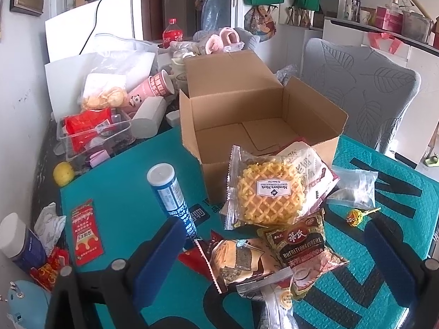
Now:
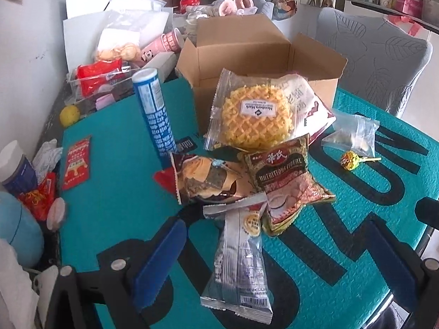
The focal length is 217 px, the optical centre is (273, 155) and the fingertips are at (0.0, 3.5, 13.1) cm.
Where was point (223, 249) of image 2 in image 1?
[268, 325]
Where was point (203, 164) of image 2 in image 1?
[229, 248]
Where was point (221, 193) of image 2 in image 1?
[253, 275]
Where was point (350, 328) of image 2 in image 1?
out of view
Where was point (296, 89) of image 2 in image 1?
[305, 159]
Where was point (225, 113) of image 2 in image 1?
[241, 194]
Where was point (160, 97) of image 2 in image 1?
[179, 194]
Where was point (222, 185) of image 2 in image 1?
[250, 266]
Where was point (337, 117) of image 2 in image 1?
[340, 176]
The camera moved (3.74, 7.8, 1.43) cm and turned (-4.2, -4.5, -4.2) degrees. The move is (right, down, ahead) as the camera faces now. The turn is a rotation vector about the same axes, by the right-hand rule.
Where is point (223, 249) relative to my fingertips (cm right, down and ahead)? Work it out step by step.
Match in image 1: (268, 325)
Lens distortion: too large to triangulate
Depth ≈ 16.3 cm
Right of the camera ≈ -4.1 cm
Down from the camera ≈ 7.7 cm
From the fingertips = (right, down, depth) - fingertips = (-4.1, 7.7, 16.3) - (0.0, 3.5, 13.1) = (-4.1, 4.2, 3.2) cm
Between the fingers? no
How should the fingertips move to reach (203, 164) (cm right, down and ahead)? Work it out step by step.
Match in image 1: (229, 248)
Lens distortion: too large to triangulate
Depth ≈ 23.1 cm
Right of the camera ≈ -7.7 cm
Down from the camera ≈ 1.0 cm
From the fingertips = (right, down, depth) - fingertips = (-7.7, 1.0, 23.1) - (0.0, 3.5, 13.1) = (-7.7, -2.5, 10.0) cm
Between the fingers? no
